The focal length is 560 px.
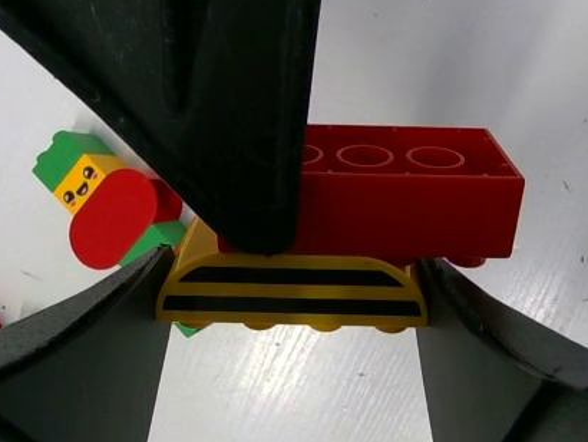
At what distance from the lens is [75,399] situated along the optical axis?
90 millimetres

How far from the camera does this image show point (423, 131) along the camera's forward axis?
133mm

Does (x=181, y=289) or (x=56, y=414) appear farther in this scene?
(x=181, y=289)

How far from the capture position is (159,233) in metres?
0.309

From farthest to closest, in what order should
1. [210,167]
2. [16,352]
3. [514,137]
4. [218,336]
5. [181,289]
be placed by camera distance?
1. [218,336]
2. [514,137]
3. [181,289]
4. [210,167]
5. [16,352]

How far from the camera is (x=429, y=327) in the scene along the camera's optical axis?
12.5 centimetres

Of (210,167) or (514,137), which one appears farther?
(514,137)

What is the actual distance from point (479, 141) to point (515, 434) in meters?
0.076

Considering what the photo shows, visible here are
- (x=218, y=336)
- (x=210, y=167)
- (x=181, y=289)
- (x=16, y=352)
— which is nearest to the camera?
(x=16, y=352)

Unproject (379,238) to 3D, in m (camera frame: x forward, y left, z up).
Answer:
(0.116, -0.018, -0.004)

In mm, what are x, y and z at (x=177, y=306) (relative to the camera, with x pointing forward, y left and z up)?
(128, 26, -19)

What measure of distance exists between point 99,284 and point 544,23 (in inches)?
10.18

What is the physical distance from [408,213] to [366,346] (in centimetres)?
21.2

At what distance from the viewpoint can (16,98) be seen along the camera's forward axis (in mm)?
365

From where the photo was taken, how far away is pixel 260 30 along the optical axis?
0.088 metres

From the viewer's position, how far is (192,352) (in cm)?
34.2

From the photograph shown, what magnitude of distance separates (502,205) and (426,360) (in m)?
0.041

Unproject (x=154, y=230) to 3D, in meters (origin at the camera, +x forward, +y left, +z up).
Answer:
(0.310, 0.076, -0.005)

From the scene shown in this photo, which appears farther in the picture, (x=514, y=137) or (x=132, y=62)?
(x=514, y=137)

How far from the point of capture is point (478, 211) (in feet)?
0.369

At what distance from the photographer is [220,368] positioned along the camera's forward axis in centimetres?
33.8

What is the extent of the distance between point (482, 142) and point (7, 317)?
0.348 metres

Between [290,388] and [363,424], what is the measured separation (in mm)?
45
